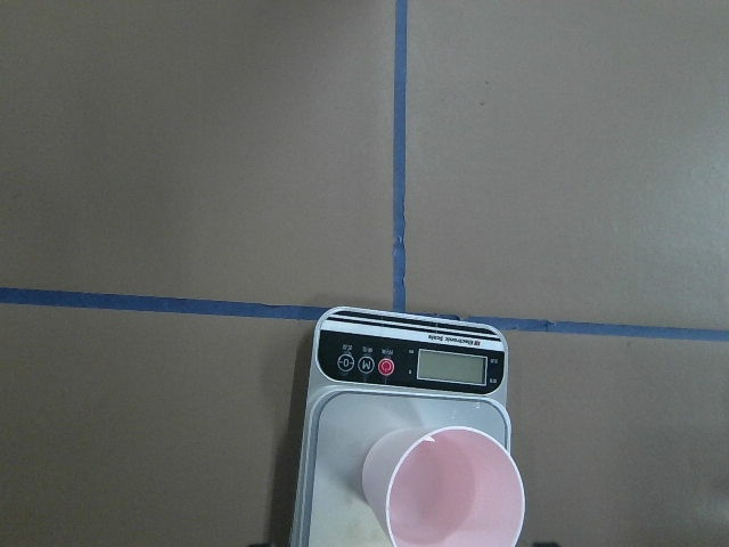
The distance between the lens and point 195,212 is thirty-seven centimetres.
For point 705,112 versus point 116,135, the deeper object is point 705,112.
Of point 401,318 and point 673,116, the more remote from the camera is point 673,116.
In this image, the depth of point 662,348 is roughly forty-six centimetres.
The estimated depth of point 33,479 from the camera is thirty-two centimetres.
